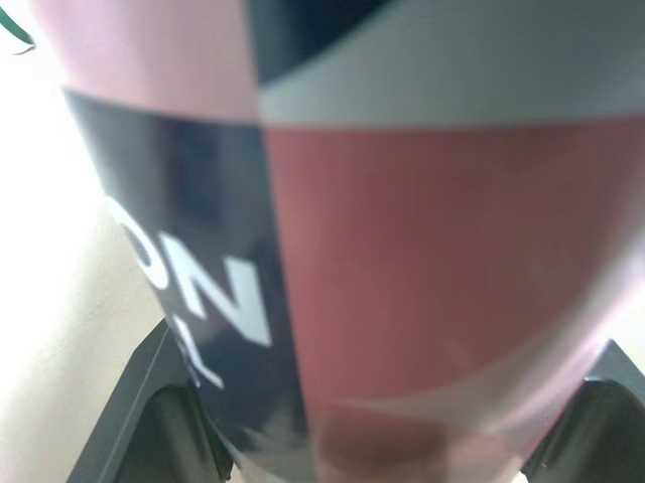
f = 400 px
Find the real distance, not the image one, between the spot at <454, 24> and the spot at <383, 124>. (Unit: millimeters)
11 mm

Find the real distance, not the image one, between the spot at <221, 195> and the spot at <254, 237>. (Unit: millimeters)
6 mm

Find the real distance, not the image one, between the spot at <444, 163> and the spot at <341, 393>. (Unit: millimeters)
36 mm

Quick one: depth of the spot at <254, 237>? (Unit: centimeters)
5 cm

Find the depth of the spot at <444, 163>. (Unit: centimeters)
4 cm

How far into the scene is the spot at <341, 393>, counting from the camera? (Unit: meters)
0.06 m

